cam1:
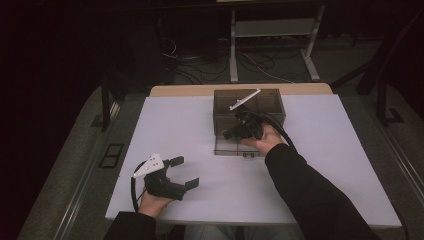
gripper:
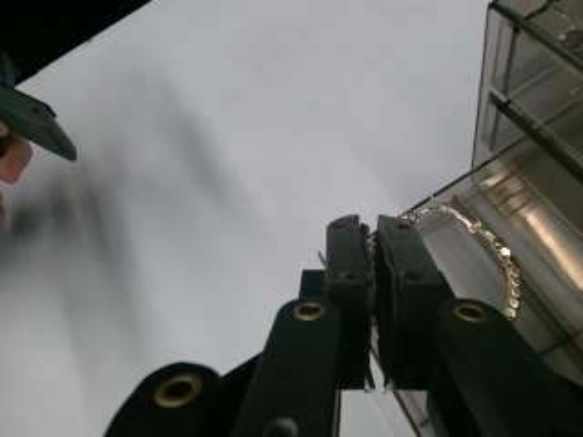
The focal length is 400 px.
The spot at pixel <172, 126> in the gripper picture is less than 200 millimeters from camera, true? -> No
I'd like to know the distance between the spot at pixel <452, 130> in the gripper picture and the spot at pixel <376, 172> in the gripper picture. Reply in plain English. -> Just about 48 millimeters.
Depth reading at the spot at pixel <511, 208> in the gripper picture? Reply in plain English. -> 180 millimeters from the camera.
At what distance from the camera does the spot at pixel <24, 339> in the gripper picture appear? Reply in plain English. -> Approximately 258 millimeters.
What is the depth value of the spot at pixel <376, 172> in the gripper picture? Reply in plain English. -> The depth is 216 millimeters.
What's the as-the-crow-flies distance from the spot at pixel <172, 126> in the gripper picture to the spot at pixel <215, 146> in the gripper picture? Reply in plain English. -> Around 46 millimeters.
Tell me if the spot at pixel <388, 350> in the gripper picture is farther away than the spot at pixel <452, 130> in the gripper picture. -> No
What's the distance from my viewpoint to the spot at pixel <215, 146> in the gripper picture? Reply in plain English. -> Its depth is about 267 millimeters.
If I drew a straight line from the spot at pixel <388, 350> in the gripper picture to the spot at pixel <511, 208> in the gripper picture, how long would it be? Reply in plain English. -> Around 138 millimeters, point to point.
